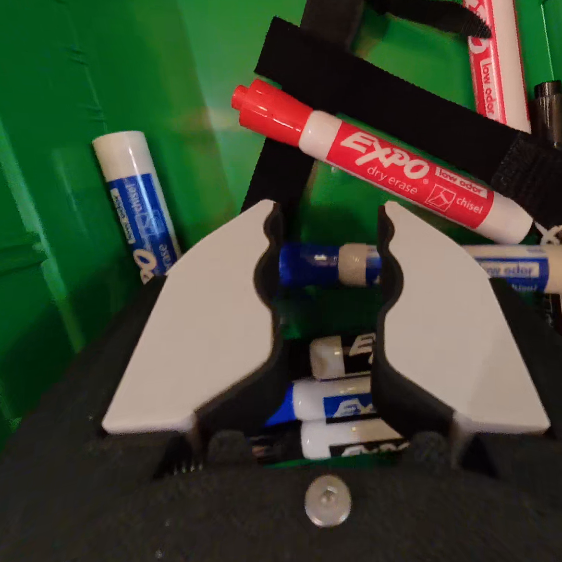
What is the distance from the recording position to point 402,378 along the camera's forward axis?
0.070 meters

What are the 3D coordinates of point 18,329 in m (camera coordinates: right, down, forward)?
(-0.070, 0.012, 0.119)

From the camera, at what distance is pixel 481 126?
123 millimetres

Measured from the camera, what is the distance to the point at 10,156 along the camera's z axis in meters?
0.124

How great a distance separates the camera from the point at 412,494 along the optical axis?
0.171 feet

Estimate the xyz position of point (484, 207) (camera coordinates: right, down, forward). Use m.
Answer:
(0.077, -0.028, 0.133)

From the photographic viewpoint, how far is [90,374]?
0.258ft

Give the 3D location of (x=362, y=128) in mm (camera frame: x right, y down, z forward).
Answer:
(34, -62, 147)

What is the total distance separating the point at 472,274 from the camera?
0.293 feet

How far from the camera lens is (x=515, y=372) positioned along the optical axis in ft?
0.224

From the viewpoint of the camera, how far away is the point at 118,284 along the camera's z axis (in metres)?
0.158

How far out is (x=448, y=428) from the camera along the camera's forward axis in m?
0.064

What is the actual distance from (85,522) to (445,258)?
0.280 ft
